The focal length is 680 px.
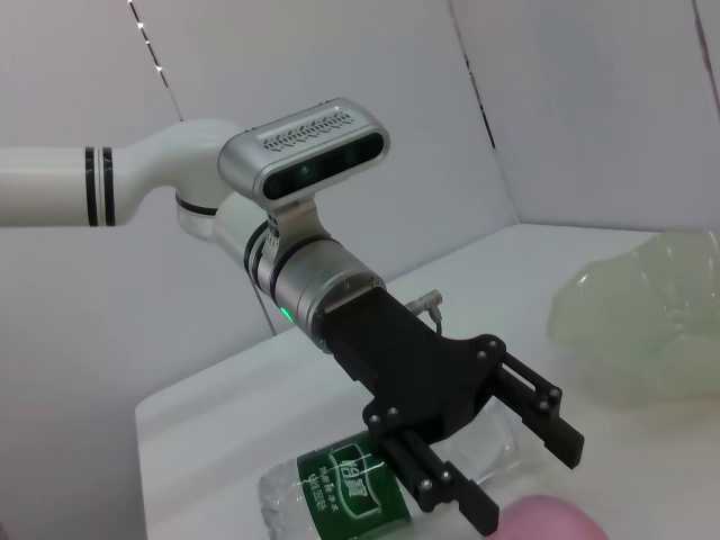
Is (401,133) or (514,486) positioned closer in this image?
(514,486)

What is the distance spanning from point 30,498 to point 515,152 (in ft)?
2.549

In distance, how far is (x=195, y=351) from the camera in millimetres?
899

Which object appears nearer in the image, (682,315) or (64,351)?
(682,315)

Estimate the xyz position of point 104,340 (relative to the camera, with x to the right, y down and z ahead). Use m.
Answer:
(-0.330, 0.086, 0.861)

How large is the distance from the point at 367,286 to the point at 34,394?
0.614 m

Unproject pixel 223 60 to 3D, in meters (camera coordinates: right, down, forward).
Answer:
(-0.182, -0.267, 0.864)

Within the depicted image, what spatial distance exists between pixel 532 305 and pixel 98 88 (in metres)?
0.567

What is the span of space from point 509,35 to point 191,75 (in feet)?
1.306

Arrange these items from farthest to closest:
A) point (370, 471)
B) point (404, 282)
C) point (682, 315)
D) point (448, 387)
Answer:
point (404, 282), point (682, 315), point (370, 471), point (448, 387)

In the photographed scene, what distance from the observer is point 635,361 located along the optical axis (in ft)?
1.662

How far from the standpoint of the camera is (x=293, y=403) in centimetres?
67.9

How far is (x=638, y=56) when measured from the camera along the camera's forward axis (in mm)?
684

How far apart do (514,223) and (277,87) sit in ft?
1.318

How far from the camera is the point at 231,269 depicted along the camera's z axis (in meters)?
0.901

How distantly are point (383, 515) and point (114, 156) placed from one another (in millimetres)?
297

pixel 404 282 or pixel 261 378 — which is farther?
pixel 404 282

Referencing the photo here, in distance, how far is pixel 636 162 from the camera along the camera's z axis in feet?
2.457

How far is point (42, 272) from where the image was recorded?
828mm

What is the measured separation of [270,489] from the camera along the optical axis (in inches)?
15.87

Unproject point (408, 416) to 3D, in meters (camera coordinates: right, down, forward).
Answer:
(0.020, 0.070, 0.327)

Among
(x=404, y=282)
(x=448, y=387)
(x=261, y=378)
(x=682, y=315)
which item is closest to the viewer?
(x=448, y=387)

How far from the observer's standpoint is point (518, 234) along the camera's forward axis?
970 millimetres
